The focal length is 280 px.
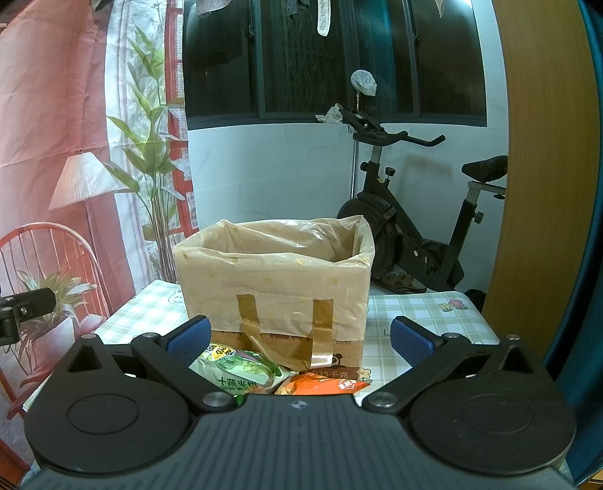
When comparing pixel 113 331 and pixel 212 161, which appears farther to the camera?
pixel 212 161

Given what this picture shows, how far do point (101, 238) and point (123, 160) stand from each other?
0.765 feet

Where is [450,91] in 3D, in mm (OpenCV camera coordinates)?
(837, -868, 1210)

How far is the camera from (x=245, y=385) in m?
0.30

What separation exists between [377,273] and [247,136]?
1040mm

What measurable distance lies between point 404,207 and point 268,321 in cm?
142.8

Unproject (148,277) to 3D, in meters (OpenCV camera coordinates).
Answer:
(-0.480, 0.094, 0.808)

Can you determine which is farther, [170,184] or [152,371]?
[170,184]

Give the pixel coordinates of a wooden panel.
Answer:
[543, 169]

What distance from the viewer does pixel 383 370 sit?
43.6cm

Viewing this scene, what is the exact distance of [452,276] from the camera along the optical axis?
3.958 ft

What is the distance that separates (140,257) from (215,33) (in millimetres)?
1354

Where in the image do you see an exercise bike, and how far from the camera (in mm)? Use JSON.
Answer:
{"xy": [407, 226], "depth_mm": 1319}

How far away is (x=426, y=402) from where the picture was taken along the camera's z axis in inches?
2.02

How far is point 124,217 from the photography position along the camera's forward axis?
2.274 feet

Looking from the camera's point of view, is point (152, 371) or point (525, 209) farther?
point (525, 209)

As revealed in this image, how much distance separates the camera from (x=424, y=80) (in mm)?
1343

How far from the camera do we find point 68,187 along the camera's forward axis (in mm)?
492

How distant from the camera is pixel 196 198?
4.187 feet

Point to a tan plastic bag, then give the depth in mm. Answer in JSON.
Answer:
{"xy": [274, 290], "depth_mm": 377}
